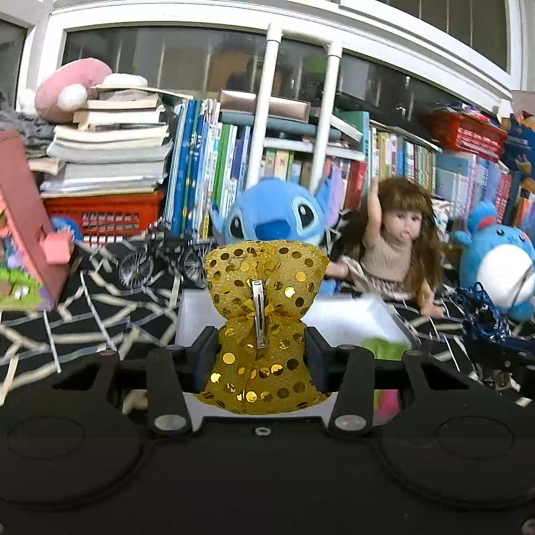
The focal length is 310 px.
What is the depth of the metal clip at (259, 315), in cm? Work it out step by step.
Actual span ≈ 3.4 cm
Edge pixels: (256, 280), (262, 347)
Span in pixels = √((262 - 256)² + (347 - 280)²) = 67 px
Distance = focal length × actual span / span in pixels = 310 × 3.4 / 67 = 15.7 cm
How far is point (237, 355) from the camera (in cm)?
14.3
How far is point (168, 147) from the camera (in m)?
0.433
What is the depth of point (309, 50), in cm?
68.5
